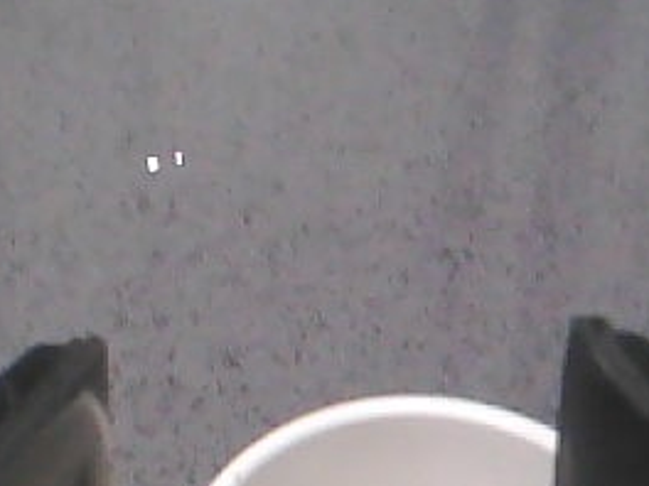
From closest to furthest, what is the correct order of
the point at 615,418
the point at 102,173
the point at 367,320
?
1. the point at 615,418
2. the point at 367,320
3. the point at 102,173

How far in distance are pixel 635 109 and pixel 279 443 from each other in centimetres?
33.6

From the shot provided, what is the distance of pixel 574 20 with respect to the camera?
2.019ft

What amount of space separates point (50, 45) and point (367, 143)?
184mm

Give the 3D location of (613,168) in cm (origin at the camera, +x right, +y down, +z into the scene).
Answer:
(12.0, -3.1, 50.0)

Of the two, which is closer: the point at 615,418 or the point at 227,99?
the point at 615,418

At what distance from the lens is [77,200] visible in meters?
0.488

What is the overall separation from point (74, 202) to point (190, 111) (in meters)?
0.083

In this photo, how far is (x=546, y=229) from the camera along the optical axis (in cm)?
46.6

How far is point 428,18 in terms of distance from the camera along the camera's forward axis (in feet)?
2.032

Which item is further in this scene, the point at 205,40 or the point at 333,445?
the point at 205,40

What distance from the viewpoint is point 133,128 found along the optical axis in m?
0.533

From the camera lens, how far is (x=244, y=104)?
548mm

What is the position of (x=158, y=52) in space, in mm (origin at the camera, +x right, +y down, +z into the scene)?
(-82, -94, 591)

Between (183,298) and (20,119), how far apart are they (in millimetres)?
154

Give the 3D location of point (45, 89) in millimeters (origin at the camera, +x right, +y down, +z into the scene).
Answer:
(-131, -72, 563)

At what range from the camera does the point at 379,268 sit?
448 millimetres

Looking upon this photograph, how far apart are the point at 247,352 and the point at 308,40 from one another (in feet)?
0.767

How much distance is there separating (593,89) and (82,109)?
0.236m

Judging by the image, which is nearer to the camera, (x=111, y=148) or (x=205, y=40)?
(x=111, y=148)

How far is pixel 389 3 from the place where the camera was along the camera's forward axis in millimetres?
637

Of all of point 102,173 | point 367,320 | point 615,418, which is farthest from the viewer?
point 102,173

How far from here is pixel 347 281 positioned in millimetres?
443
